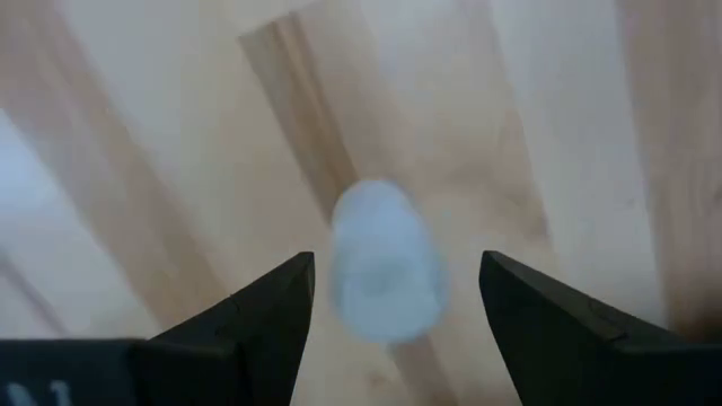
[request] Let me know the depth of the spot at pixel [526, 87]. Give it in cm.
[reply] 14.3 cm
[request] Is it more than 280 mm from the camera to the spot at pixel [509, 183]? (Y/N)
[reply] N
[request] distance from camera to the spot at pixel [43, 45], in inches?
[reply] 5.1 in
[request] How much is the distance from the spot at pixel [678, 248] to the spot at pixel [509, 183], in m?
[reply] 0.092 m
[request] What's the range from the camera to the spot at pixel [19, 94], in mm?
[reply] 133 mm
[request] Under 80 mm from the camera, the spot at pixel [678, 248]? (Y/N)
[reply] N
